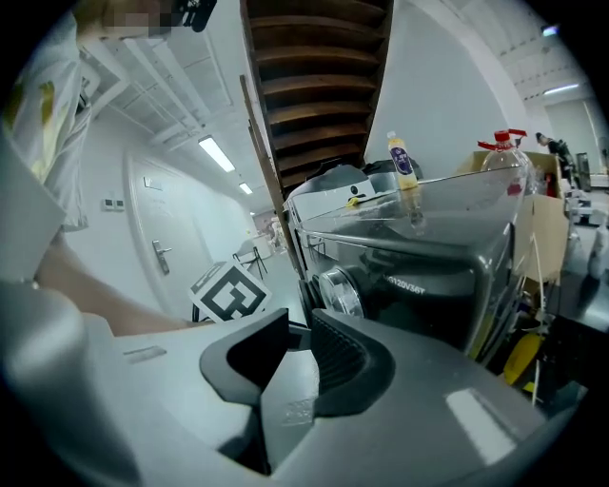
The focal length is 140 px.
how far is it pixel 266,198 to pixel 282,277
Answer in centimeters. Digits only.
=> 251
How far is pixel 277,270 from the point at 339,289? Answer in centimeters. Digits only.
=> 259
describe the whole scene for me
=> a gripper with dark padded jaws reaches into a bright white room, seen through a fisheye lens. a dark, glossy machine with a round silver part sits just ahead, with bottles near it and a wooden staircase rising above. a white door and a black and white square marker are on the left, and there's clutter on the right.
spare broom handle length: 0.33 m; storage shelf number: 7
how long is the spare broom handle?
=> the spare broom handle is 0.33 m long.
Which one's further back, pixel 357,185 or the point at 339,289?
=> pixel 357,185
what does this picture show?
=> it's a wide fisheye view from a gripper facing a dark machine in a white room, with wooden stairs overhead and a door to the left.
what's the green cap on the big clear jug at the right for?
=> the cap is red, not green
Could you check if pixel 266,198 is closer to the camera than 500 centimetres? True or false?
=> true
